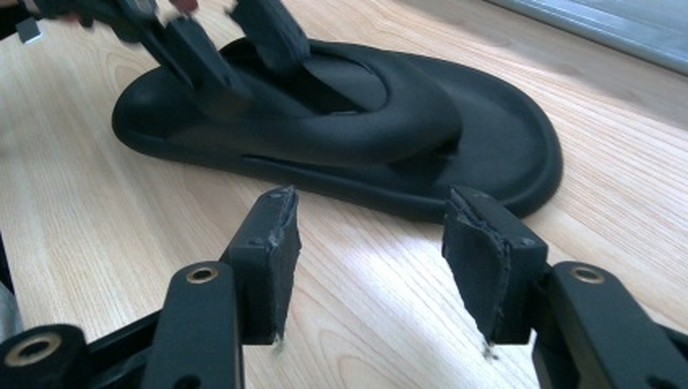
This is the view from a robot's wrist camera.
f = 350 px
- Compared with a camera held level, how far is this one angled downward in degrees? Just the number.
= 57
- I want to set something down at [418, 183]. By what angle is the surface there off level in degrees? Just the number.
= 11
